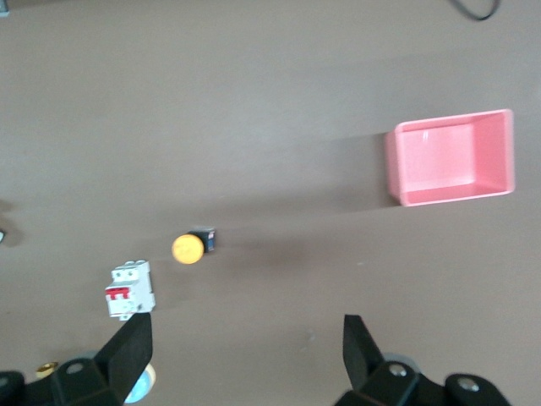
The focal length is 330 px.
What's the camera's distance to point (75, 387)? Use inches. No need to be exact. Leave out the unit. 4
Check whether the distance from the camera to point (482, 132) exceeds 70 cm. nope
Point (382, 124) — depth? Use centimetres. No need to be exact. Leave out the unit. 48
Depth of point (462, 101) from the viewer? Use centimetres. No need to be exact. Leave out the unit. 48
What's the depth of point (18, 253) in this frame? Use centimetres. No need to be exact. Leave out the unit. 51
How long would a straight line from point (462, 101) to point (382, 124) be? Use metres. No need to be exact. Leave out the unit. 0.12
